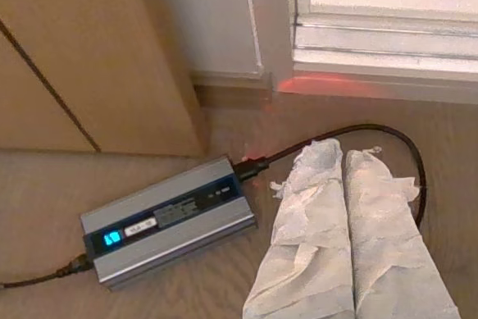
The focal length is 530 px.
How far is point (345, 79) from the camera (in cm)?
83.1
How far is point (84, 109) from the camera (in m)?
0.706
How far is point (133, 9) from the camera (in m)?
0.529
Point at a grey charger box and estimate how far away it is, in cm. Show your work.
Position in the image: (144, 230)
Edges: (89, 256), (241, 189)
Apparent span = sqrt((241 - 89)**2 + (256 - 189)**2) = 166 px
Actual span ~ 22.6 cm
Distance from the camera = focal length * actual span / apparent span = 530 * 22.6 / 166 = 72.2 cm
